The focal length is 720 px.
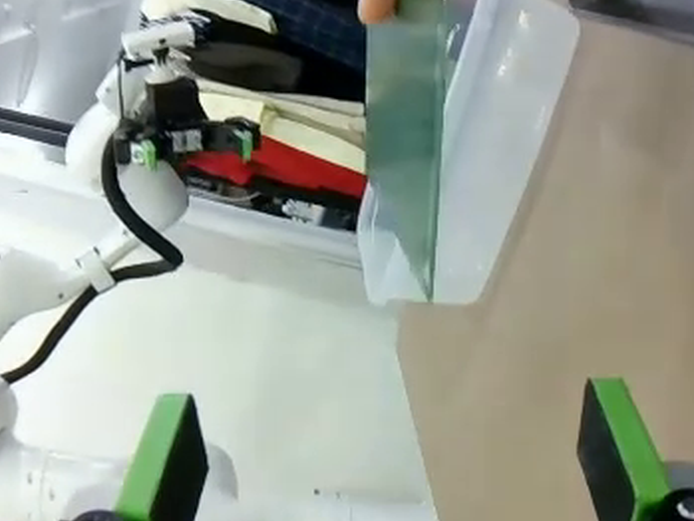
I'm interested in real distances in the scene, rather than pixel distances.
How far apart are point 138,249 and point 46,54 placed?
3.915 m

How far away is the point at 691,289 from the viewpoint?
1.212 feet

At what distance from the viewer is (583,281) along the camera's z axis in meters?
0.498

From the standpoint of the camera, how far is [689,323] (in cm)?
36.4

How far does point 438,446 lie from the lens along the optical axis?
69.5cm

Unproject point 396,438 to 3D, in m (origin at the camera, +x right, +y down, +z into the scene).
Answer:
(0.143, 0.526, 2.072)

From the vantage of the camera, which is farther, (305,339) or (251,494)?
(305,339)

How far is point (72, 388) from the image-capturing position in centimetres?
199.8

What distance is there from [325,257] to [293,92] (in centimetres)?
54.3

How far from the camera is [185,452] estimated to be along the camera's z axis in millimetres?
134

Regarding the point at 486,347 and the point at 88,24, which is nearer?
the point at 486,347

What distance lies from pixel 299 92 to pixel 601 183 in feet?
4.654

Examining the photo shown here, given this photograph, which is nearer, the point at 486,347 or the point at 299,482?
the point at 486,347

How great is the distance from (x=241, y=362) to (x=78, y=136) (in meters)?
1.250

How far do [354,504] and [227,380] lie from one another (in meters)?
1.149

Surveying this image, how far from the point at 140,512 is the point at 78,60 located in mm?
5407

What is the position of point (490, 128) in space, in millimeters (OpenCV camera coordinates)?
(119, -109, 581)

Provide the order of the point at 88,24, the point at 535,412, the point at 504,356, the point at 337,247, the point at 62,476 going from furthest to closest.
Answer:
the point at 88,24 → the point at 337,247 → the point at 62,476 → the point at 504,356 → the point at 535,412

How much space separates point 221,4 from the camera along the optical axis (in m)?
1.683

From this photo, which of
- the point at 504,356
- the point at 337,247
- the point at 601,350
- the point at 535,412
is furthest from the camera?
the point at 337,247

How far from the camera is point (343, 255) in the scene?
86.69 inches

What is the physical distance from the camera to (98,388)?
2.000 m

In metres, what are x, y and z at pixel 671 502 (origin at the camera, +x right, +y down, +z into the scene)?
(0.048, 0.037, 0.096)
